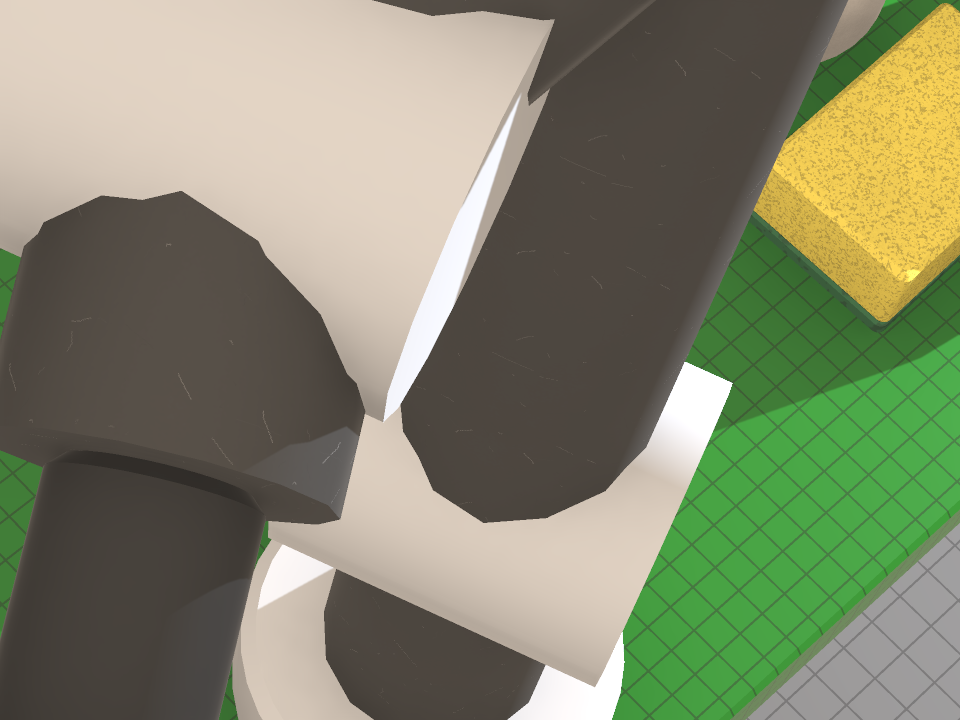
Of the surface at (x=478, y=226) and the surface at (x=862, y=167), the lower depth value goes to the surface at (x=478, y=226).
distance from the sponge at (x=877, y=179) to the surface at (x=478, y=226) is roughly 45.8 cm
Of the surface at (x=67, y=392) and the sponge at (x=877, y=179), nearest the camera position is the surface at (x=67, y=392).
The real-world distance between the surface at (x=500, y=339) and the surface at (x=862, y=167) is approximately 33.0 cm.
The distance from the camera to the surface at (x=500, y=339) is 74.2 cm.
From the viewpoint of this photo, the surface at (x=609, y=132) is 66.3 cm away.
